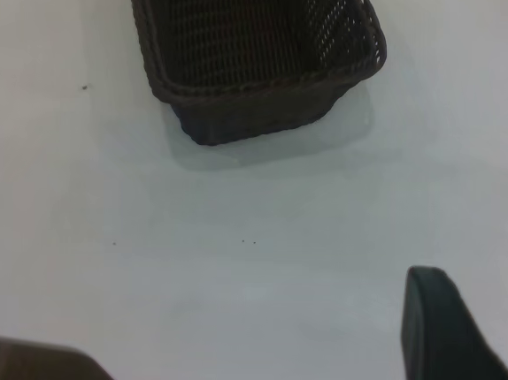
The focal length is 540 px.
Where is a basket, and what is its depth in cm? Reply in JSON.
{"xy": [255, 44], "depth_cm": 57.2}
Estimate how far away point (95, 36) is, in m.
0.57
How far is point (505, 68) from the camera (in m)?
0.58
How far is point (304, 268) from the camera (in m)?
0.45
